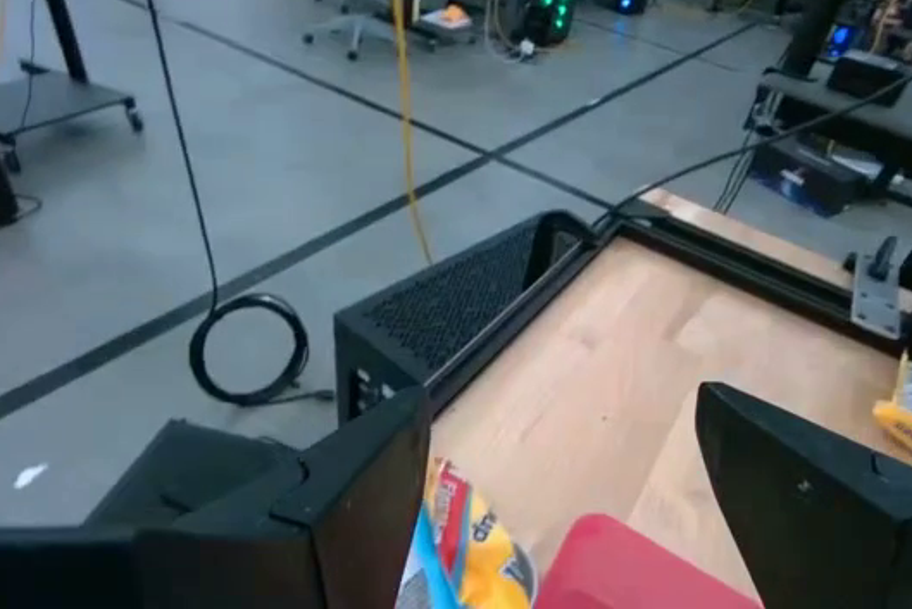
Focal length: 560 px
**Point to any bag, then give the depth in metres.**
x=452, y=539, 0.229 metres

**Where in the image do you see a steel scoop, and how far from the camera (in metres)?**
I can't tell, because I don't see any steel scoop.

